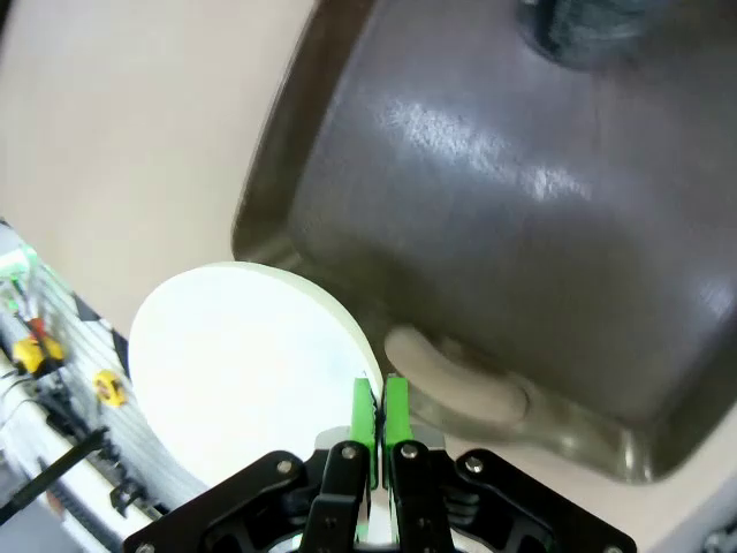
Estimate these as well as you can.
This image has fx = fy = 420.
Out of the point at [349, 42] and the point at [131, 202], the one further from the camera is the point at [131, 202].
The distance from the camera to the point at [533, 429] is 0.196 m.
Measured in 3D, the distance from the point at [422, 407] to the point at [439, 342] is 0.038 m.
The camera sees the point at [532, 353] at a depth of 0.204 m.
The real-world distance between the point at [131, 202] and the point at [532, 353] is approximately 0.288 m.
